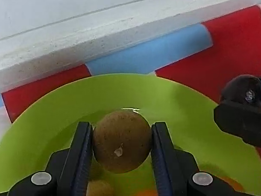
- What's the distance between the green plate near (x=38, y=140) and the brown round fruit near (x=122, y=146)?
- 4.6 inches
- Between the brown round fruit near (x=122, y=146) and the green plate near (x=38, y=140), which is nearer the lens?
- the brown round fruit
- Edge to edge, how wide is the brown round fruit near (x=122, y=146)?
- 1.0 inches
